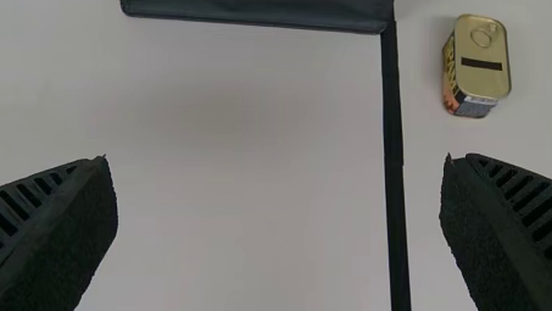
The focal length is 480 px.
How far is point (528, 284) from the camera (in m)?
0.07
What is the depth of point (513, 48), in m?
0.55
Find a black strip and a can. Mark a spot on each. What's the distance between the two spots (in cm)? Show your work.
Black strip: pixel (391, 96), depth ≈ 50.8 cm
Can: pixel (475, 60), depth ≈ 48.1 cm
Gap across the image ≈ 8.7 cm
Depth gap = 50.8 − 48.1 = 2.7 cm
Distance = √(gap across the image² + depth gap²) = √(8.7² + 2.7²) = 9.1 cm
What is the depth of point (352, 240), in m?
0.44
